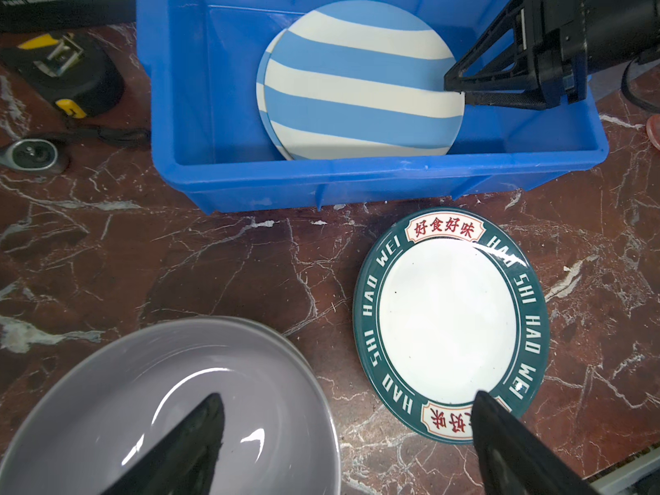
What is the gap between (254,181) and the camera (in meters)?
0.181

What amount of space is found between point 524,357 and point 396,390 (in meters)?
0.140

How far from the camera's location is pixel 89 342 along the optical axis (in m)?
0.236

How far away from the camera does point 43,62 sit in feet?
0.789

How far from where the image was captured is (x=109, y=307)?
0.795ft

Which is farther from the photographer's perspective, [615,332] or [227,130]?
[615,332]

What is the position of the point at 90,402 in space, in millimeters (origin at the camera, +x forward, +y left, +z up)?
(160, 130, -79)

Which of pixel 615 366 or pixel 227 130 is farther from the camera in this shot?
pixel 615 366

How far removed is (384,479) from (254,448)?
0.391ft

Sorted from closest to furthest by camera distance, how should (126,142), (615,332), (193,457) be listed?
(193,457) → (126,142) → (615,332)

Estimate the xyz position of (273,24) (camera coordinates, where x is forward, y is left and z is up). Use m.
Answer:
(0.310, 0.061, 0.230)

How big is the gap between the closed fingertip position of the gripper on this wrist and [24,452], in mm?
153

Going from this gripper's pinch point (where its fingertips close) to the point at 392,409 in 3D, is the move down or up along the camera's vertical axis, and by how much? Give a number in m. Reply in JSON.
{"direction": "down", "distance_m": 0.078}

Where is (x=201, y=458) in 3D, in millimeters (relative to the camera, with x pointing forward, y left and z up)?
(84, 37, -58)

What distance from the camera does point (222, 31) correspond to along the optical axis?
0.980 feet

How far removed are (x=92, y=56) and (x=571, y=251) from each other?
20.89 inches

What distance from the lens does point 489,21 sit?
0.337 meters

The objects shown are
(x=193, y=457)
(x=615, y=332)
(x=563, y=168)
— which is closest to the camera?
(x=193, y=457)

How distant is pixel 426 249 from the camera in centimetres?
28.5

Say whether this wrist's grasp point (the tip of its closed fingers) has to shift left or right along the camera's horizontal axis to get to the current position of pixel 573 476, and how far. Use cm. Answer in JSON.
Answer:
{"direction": "right", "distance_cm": 4.8}

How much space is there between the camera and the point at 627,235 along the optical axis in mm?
341

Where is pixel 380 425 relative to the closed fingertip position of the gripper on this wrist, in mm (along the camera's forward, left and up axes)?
(163, -43, -105)

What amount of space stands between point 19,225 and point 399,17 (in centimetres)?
40.3

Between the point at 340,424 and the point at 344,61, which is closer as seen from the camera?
the point at 340,424

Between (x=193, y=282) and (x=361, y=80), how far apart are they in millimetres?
252

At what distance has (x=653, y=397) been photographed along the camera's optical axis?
0.301 metres

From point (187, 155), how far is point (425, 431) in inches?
10.85
